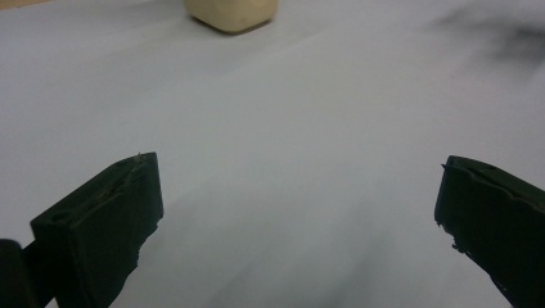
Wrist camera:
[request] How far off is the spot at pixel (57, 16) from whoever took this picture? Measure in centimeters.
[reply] 28.3cm.
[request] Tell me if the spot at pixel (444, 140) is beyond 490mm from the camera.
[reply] Nope.
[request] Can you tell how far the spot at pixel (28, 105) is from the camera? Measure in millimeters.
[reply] 191mm.
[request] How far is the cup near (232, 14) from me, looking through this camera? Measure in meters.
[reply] 0.262m.
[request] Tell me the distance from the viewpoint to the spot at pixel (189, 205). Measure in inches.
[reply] 5.9in.
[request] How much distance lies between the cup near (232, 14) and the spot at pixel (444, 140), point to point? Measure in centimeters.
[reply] 21.2cm.
